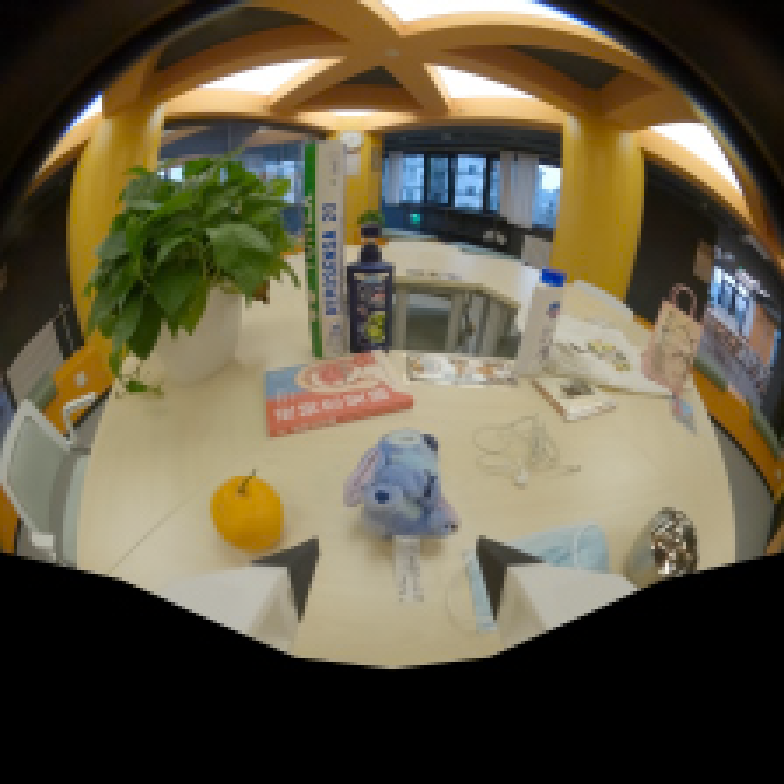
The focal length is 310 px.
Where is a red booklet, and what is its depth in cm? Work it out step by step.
Position in the image: (299, 397)
Opposite edges: (267, 405), (398, 377)
Apparent span = √((398 − 267)² + (405 − 377)²) = 134 px
True span ≈ 20.5 cm
Distance from the camera = focal length × true span ÷ apparent span = 310 × 20.5 ÷ 134 = 47.4 cm
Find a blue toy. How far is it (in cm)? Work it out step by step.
Position in the image: (397, 484)
Opposite edges: (348, 484), (439, 484)
Apparent span = 439 − 348 = 91 px
True span ≈ 8.4 cm
Distance from the camera = focal length × true span ÷ apparent span = 310 × 8.4 ÷ 91 = 28.6 cm
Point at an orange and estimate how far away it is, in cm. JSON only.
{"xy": [246, 509], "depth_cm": 23.9}
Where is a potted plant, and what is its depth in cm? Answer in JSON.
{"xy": [180, 257], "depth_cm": 28.7}
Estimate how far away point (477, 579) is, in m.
0.248
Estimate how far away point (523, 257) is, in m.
4.255
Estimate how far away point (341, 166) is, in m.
0.360
